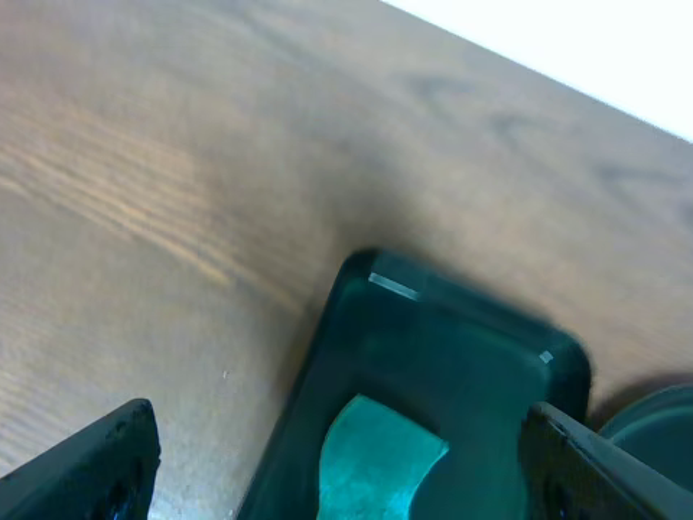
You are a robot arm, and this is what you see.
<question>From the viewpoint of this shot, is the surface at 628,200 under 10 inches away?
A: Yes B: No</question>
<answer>B</answer>
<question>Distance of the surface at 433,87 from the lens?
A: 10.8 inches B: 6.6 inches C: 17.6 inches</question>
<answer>C</answer>
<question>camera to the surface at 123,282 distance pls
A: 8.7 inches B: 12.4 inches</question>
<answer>B</answer>
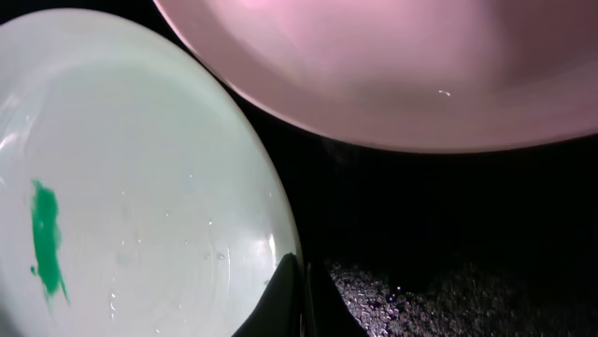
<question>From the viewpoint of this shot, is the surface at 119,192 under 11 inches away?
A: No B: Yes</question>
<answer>B</answer>
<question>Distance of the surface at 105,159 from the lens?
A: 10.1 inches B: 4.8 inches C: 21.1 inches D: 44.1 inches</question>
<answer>B</answer>
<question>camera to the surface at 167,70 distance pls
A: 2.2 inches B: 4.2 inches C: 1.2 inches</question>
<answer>B</answer>
